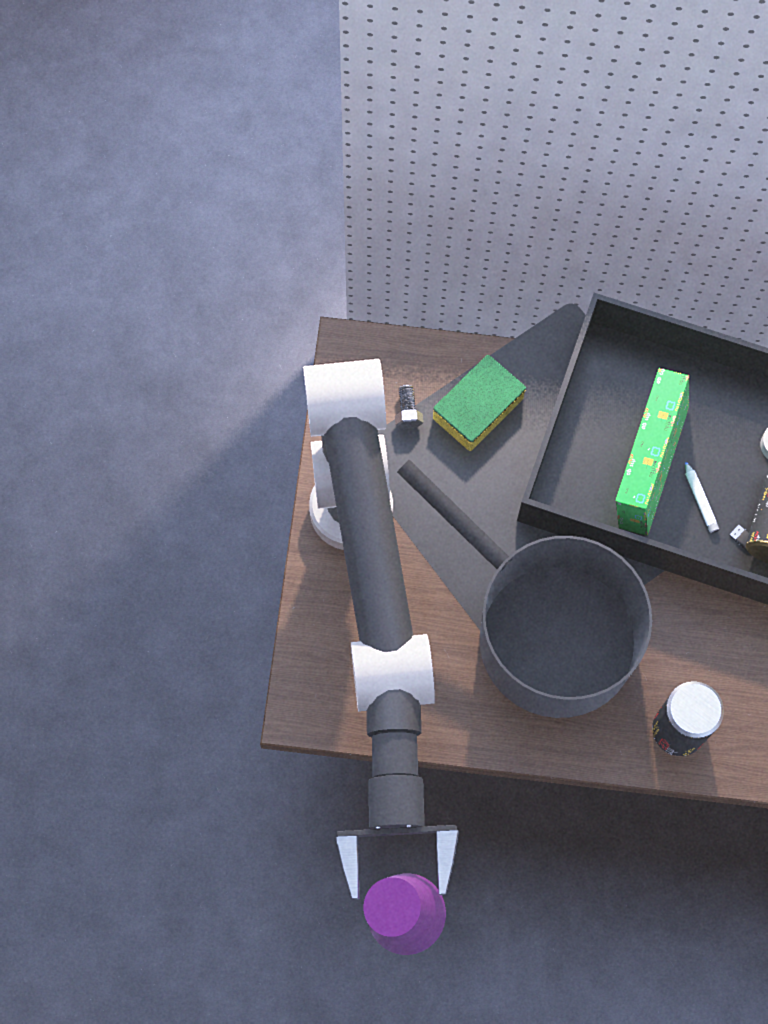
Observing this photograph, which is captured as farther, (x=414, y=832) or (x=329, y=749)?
(x=329, y=749)

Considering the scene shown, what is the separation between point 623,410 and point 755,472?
7.31 inches

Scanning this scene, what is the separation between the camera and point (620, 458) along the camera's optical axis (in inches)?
91.06

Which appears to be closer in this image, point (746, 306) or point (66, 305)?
point (746, 306)

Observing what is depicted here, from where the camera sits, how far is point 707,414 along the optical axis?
2333mm

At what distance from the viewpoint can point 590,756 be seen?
86.36 inches

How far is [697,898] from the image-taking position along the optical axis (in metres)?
2.872

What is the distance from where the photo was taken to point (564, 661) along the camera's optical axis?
2.226 meters

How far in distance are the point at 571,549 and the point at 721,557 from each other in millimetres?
211

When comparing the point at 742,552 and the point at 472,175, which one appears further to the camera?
the point at 472,175

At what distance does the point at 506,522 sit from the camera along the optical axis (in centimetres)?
228.7

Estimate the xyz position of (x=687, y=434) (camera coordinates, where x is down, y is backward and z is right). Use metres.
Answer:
(-0.100, -2.324, 0.390)

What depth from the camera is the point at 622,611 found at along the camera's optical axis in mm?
2247

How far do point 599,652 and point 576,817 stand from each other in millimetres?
753

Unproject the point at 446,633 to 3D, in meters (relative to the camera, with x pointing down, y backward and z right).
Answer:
(0.151, -2.241, 0.077)

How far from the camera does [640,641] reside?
2181mm

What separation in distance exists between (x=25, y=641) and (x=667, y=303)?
46.85 inches
